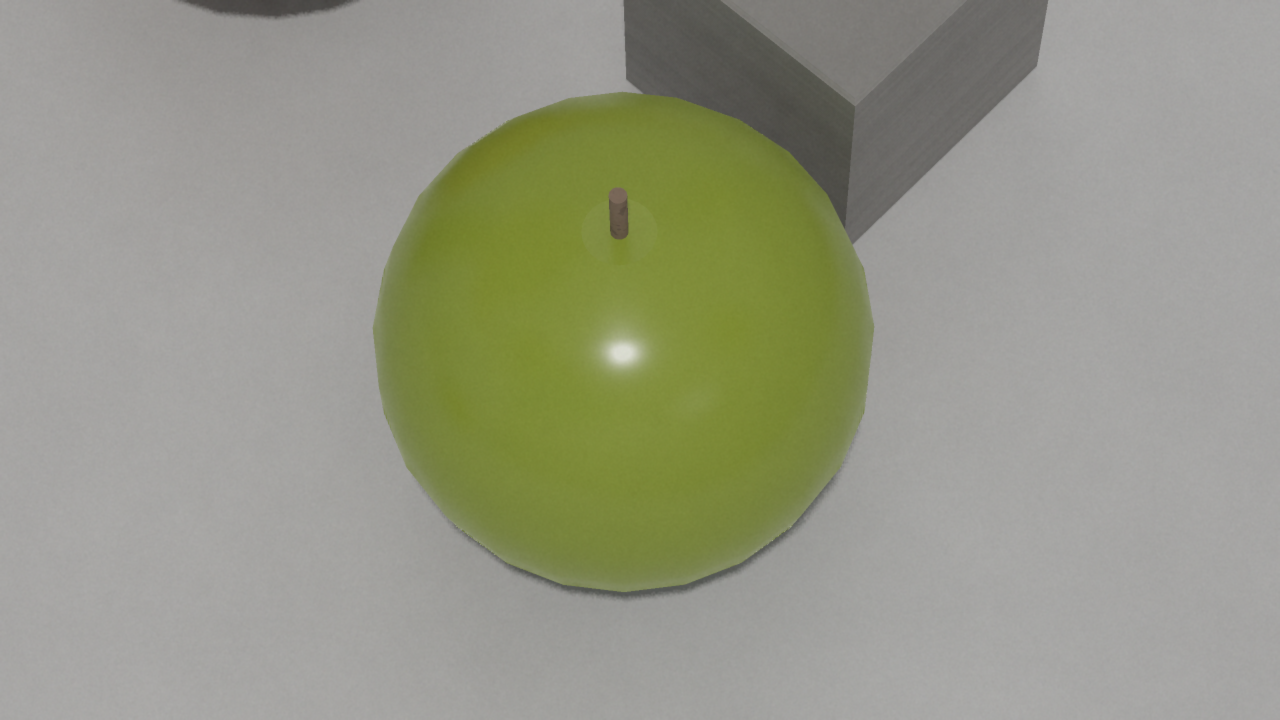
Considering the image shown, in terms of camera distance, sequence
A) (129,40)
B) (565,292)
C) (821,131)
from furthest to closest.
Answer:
(129,40) → (821,131) → (565,292)

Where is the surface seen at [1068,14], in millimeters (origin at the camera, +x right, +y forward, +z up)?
(70, 561, 56)

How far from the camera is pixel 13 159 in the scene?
0.55 meters

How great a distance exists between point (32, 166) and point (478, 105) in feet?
0.24

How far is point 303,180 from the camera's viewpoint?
0.55 metres

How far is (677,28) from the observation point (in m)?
0.53

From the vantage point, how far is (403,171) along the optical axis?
549 mm

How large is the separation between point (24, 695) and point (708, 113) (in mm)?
134

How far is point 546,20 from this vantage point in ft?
1.84

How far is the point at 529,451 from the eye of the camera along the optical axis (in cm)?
46.8

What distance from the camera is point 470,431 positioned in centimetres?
47.2

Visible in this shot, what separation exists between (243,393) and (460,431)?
7.0 cm

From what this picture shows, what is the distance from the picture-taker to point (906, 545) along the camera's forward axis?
0.52 m

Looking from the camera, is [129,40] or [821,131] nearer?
[821,131]

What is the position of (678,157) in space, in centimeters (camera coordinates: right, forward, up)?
(0.5, 47.6, 2.8)

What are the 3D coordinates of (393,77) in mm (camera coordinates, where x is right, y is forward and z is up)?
(-40, 557, 46)

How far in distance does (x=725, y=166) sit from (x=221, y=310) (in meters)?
0.10

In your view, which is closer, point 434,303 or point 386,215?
point 434,303

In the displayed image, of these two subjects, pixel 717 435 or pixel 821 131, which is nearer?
pixel 717 435

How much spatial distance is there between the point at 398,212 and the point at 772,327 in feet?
0.32

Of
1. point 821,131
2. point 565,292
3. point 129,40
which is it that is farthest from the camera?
point 129,40

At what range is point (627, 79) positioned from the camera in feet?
1.82

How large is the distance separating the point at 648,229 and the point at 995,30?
3.39 inches
